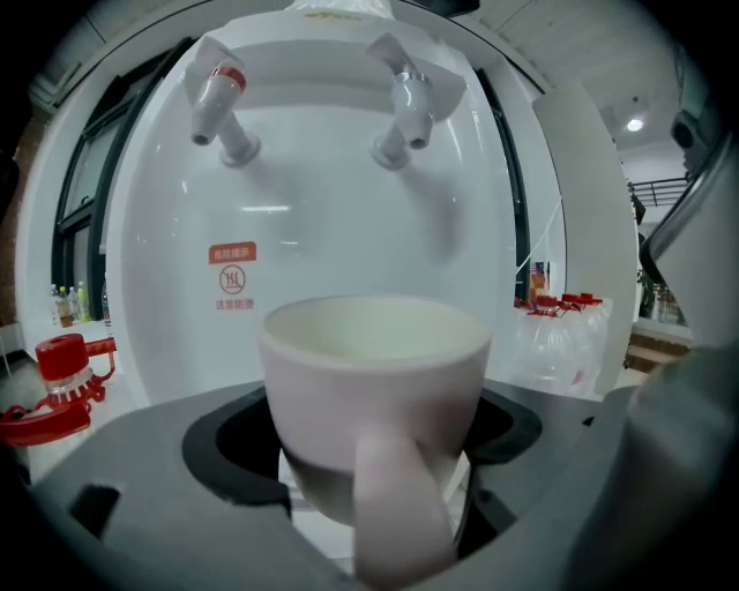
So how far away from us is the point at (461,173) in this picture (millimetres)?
112
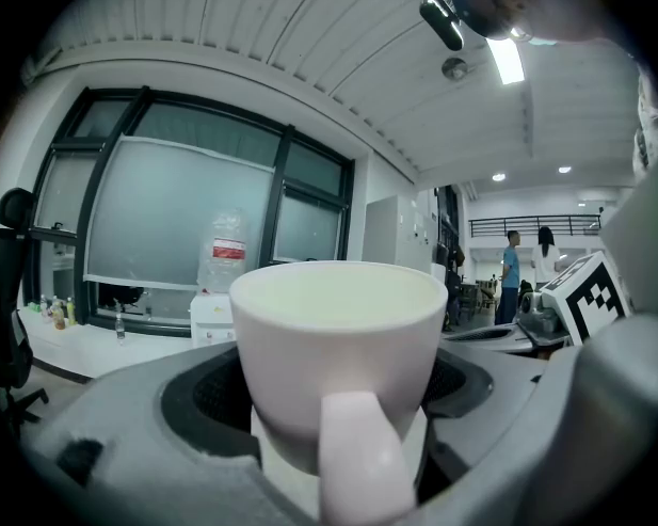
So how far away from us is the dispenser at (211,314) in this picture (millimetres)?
684
